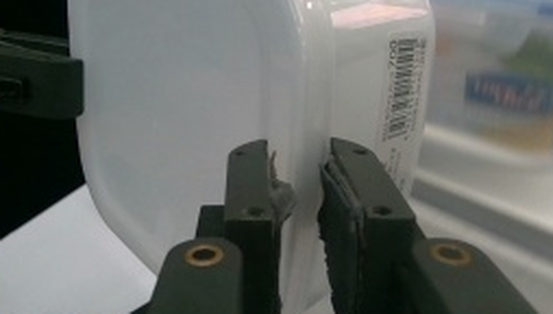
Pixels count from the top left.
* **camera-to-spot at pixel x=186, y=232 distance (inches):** 7
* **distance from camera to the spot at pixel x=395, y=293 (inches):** 3
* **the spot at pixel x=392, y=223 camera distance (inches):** 3
